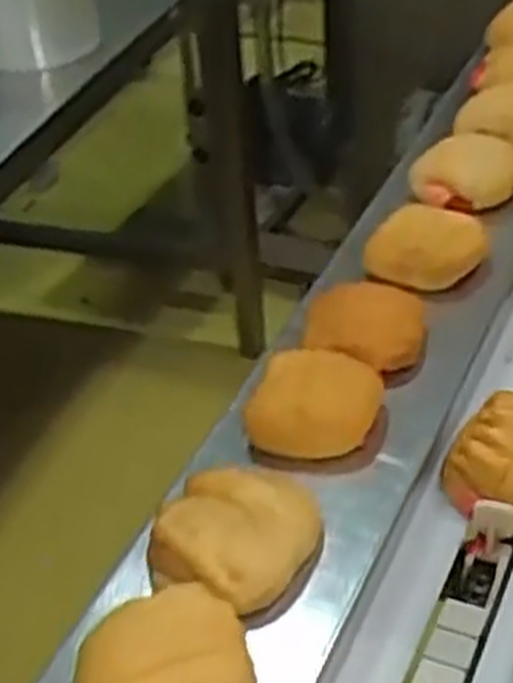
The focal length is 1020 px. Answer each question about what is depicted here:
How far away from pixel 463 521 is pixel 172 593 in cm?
22.2

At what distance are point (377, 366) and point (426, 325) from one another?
0.07m

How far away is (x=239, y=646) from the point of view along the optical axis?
0.55 meters

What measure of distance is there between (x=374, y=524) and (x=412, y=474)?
2.11 inches

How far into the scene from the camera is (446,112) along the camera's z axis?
1237 millimetres

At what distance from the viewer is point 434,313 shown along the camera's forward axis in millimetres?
813

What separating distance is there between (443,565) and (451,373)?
0.16 meters

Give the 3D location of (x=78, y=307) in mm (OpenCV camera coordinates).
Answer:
(-444, -79, 2579)

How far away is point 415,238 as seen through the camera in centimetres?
84.8

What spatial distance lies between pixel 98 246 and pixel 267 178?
457 millimetres

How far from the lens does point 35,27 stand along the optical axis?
55.98 inches

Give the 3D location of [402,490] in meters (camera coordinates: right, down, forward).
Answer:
(0.098, 0.100, 0.676)

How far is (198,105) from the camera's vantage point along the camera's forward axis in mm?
2232

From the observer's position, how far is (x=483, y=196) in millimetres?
949

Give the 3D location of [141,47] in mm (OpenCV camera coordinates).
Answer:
(-186, -461, 1728)

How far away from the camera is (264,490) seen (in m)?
0.64

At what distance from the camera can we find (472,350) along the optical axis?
804 mm

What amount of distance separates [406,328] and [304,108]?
219.3cm
